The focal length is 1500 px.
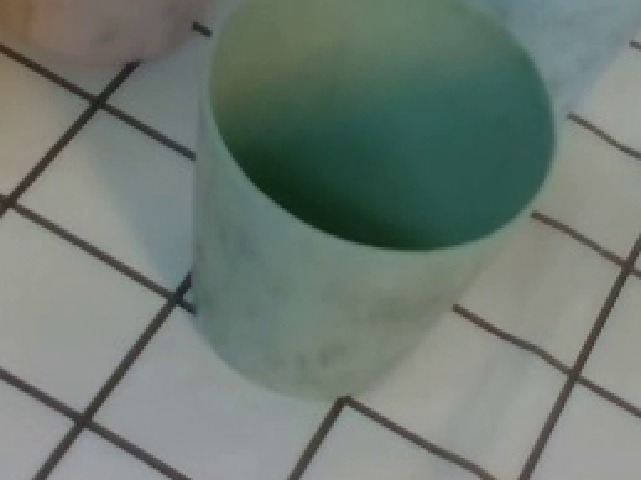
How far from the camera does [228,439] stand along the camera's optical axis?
0.355 meters

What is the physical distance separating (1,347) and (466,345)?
11.5cm

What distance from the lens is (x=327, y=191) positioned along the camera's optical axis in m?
0.378

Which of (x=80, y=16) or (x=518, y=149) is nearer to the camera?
(x=518, y=149)

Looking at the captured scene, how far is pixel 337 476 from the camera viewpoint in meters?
0.356

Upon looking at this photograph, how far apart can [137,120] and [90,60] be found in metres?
0.021

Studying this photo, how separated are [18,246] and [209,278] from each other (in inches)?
2.31

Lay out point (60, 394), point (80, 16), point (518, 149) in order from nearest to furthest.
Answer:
point (518, 149) < point (60, 394) < point (80, 16)

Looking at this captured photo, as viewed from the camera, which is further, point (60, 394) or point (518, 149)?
point (60, 394)

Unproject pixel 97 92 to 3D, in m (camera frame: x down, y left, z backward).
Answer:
(-0.039, 0.059, -0.401)

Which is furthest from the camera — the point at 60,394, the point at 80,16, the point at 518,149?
the point at 80,16

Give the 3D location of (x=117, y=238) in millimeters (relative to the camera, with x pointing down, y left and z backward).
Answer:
(0, 50, -378)

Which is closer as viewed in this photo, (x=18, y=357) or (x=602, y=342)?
(x=18, y=357)

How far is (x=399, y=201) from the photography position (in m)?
0.373

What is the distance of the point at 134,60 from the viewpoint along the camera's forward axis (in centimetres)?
40.6

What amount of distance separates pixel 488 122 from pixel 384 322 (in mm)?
55

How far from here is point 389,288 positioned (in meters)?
0.301

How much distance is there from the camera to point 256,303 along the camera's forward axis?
0.323 metres

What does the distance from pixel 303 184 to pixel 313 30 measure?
0.167ft

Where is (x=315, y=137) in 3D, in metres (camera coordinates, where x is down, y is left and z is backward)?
(-0.025, 0.001, -0.365)

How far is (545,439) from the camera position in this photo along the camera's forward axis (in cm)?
37.3

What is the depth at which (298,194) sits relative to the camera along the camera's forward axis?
0.379 meters

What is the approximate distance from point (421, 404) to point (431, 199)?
5.1cm
